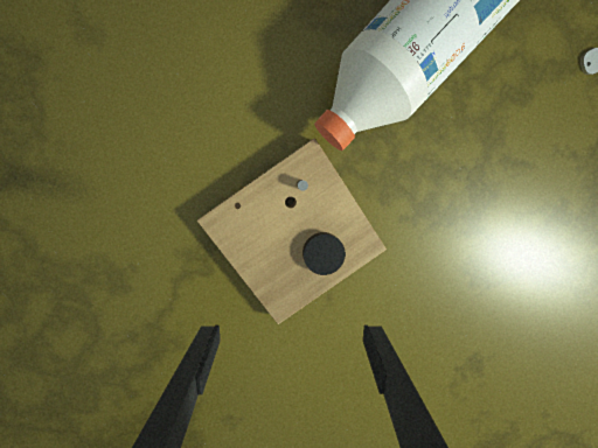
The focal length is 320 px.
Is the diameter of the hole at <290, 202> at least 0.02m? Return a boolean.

false

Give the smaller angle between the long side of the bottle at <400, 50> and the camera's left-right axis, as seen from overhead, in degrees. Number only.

47

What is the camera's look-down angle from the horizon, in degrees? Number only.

78

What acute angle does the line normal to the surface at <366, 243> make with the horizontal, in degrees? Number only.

90

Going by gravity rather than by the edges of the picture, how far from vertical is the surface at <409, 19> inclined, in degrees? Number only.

62

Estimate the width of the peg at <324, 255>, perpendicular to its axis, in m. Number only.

0.04

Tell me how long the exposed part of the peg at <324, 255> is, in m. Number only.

0.01

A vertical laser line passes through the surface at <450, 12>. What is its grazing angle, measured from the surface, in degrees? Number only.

90

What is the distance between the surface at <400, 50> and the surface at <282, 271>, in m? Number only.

0.19

